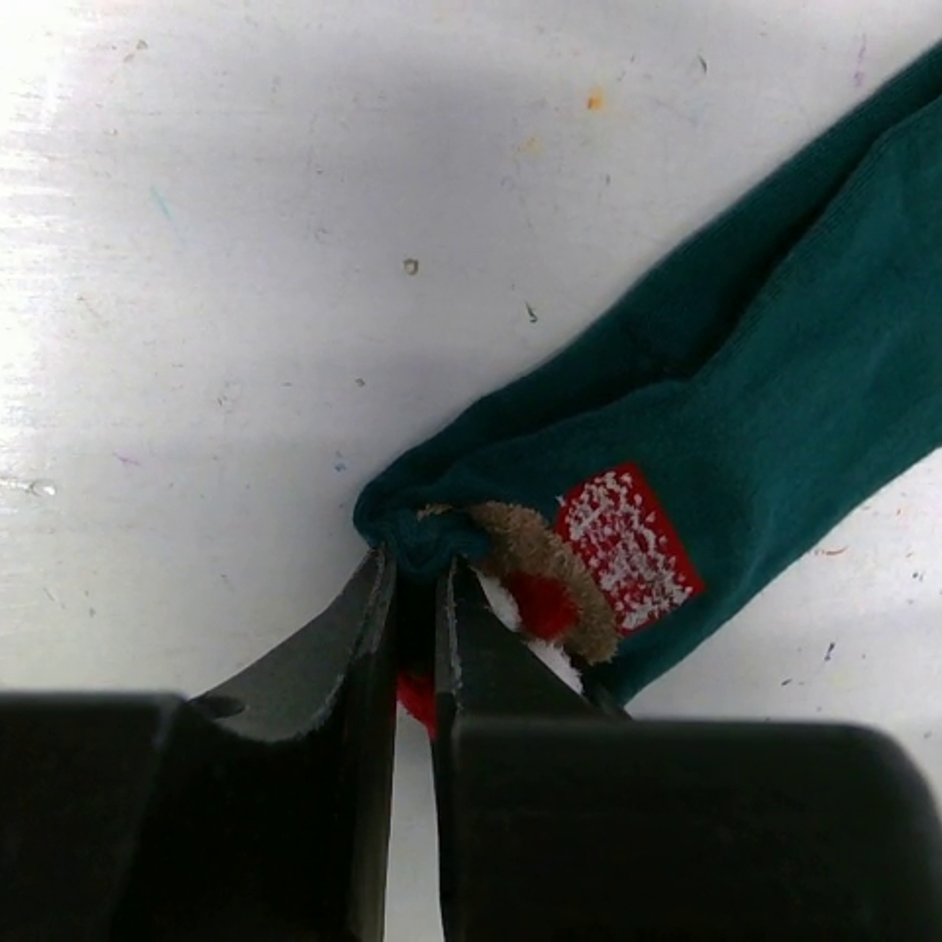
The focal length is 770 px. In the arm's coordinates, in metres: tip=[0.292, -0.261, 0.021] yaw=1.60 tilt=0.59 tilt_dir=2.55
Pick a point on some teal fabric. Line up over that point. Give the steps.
Teal fabric: pixel (891, 285)
Where the gripper would land: (404, 538)
Gap right in the image ≈ 0.105 m
Gap up in the image ≈ 0.049 m
Image right, in the arm's axes = (cos(yaw), sin(yaw)) = (cos(1.60), sin(1.60)) = (-0.029, 1.000)
Image up, in the arm's axes = (-sin(yaw), cos(yaw)) = (-1.000, -0.029)
Move = gap right × image right + gap up × image up = 0.105 × (-0.029, 1.000) + 0.049 × (-1.000, -0.029) = (-0.052, 0.104) m
Goal = tip + move = (0.292, -0.261) + (-0.052, 0.104) = (0.240, -0.157) m
Distance to move = √((-0.052)² + 0.104²) = 0.116 m
Lined up already (within 0.02 m)? 0.116 ≥ 0.02, so no
